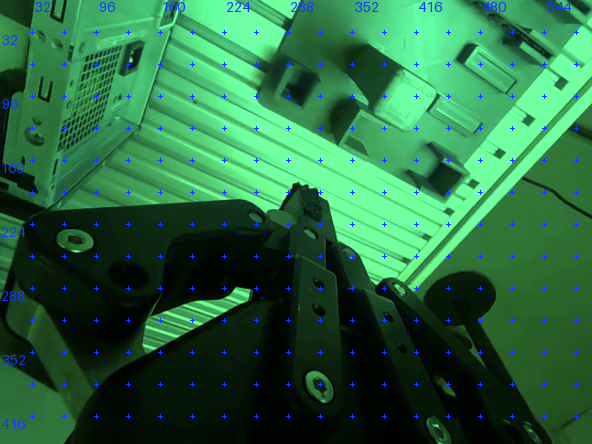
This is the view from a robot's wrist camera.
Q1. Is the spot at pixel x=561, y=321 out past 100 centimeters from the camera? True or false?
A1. True.

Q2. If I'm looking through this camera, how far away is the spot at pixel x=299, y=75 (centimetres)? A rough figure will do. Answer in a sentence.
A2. The distance from the camera to the spot at pixel x=299, y=75 is 31 centimeters.

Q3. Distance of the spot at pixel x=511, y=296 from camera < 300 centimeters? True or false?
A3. True.

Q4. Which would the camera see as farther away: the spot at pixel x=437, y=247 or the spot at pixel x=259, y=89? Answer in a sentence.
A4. Between the spot at pixel x=437, y=247 and the spot at pixel x=259, y=89, the greater distance from the camera belongs to the spot at pixel x=437, y=247.

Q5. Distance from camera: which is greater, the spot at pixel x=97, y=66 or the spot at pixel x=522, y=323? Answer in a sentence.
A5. Of the spot at pixel x=97, y=66 and the spot at pixel x=522, y=323, the one sitting further away is the spot at pixel x=522, y=323.

